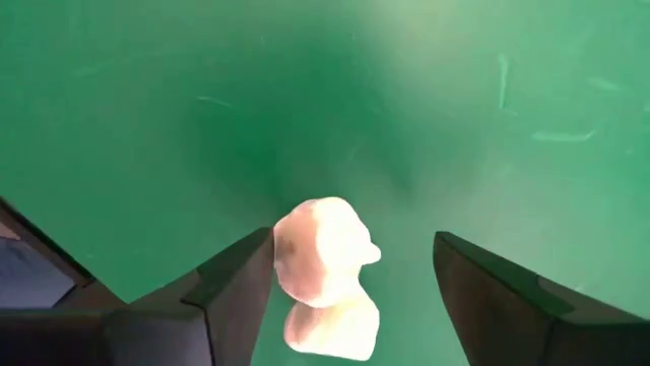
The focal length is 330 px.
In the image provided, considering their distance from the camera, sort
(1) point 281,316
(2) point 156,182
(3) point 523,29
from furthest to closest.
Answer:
(1) point 281,316 > (2) point 156,182 > (3) point 523,29

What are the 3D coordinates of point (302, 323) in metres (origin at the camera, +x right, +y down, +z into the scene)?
(-0.008, 0.046, 0.108)

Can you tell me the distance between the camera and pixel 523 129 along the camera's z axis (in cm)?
10.7

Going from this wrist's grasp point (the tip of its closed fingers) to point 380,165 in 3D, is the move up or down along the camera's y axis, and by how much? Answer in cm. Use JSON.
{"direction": "up", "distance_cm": 2.5}

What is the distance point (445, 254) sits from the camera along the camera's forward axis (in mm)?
97

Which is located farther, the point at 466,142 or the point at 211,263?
the point at 466,142

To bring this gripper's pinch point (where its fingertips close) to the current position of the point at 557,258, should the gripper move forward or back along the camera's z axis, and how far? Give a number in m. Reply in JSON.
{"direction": "forward", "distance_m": 0.019}

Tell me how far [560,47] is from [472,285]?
7.5cm

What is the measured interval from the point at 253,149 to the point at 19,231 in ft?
0.325

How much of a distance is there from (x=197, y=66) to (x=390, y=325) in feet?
0.415

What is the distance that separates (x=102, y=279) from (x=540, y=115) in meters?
0.174

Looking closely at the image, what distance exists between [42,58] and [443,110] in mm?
124

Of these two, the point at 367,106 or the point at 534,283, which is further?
the point at 367,106

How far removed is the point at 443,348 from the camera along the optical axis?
0.150m

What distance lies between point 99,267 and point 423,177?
0.430 ft

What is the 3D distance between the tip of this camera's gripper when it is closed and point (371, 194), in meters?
0.018

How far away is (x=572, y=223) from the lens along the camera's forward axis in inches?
4.79

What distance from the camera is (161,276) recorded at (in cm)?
13.3

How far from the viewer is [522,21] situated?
0.094m

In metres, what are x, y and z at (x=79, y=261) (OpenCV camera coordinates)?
(-0.098, 0.031, 0.131)

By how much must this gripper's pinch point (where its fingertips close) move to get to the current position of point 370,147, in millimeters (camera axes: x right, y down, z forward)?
(4, -31, 1)

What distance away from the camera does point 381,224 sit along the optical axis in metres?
0.123

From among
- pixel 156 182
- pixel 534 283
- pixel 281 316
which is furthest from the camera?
pixel 281 316

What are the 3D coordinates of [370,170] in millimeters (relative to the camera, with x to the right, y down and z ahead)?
(15, -5, 113)

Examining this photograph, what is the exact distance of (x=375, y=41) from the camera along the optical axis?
96 mm

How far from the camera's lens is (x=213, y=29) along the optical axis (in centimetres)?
9.6

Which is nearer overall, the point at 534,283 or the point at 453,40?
the point at 534,283
